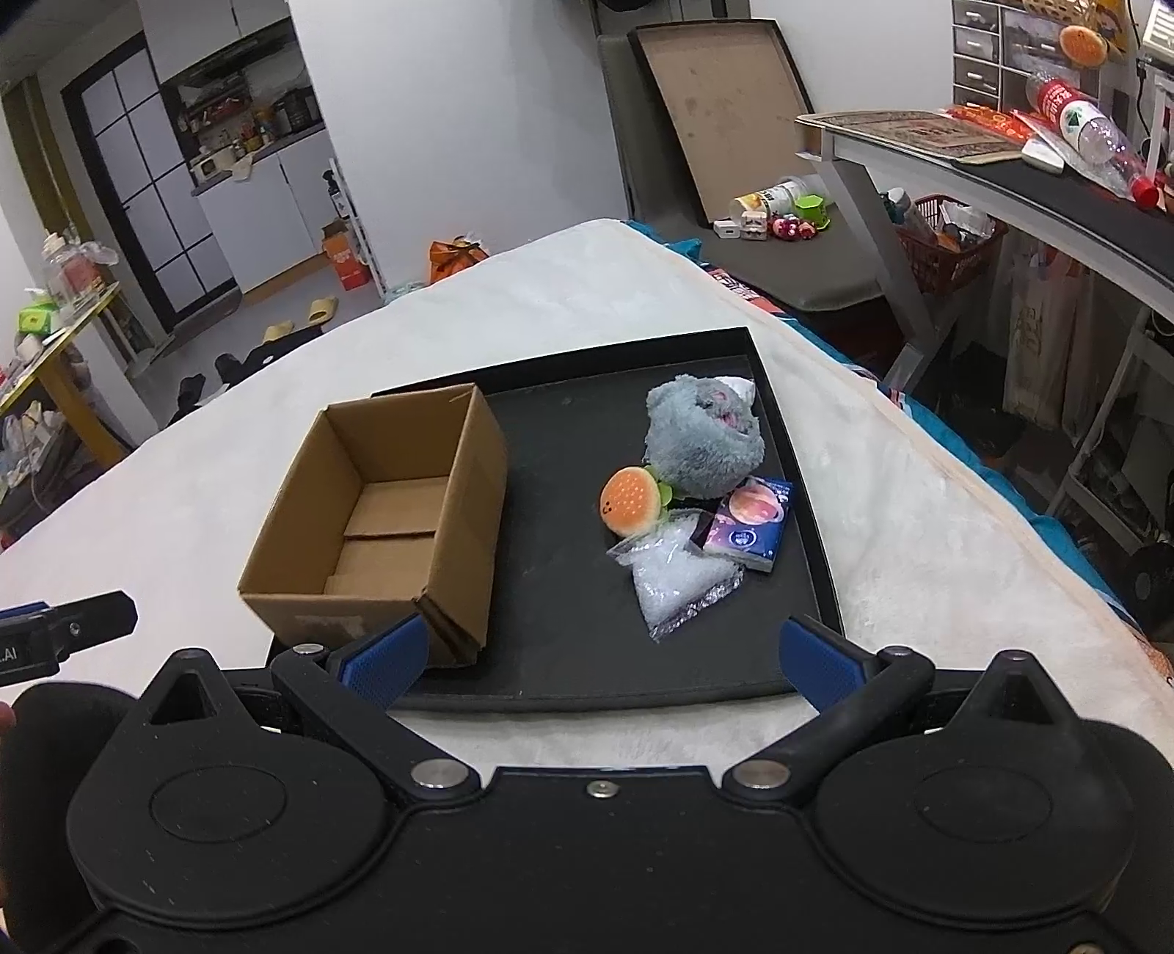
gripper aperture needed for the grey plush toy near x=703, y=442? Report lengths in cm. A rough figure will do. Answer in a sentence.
The true width of the grey plush toy near x=703, y=442 is 8 cm.
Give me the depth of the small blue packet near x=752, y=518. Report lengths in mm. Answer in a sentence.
The distance between the lens and the small blue packet near x=752, y=518 is 349 mm.
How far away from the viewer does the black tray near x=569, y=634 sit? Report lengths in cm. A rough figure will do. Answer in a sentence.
In this image, the depth of the black tray near x=569, y=634 is roughly 34 cm.
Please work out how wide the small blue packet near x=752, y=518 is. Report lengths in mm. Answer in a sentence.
The width of the small blue packet near x=752, y=518 is 45 mm.
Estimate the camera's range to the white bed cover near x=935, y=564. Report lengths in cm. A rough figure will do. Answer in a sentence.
The distance from the camera to the white bed cover near x=935, y=564 is 31 cm.
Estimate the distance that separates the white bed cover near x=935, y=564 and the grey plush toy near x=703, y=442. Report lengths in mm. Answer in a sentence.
Between the white bed cover near x=935, y=564 and the grey plush toy near x=703, y=442, the distance is 177 mm.
